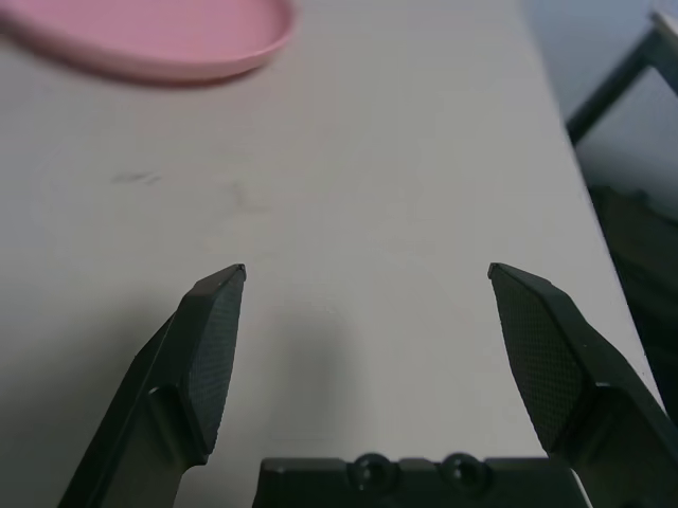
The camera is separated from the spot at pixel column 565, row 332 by 87 mm.
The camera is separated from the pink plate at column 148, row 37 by 258 mm.
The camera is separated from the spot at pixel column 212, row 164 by 214 mm.
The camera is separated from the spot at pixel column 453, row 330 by 204 mm.
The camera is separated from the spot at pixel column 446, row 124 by 322 mm.
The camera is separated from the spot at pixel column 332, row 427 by 156 mm.
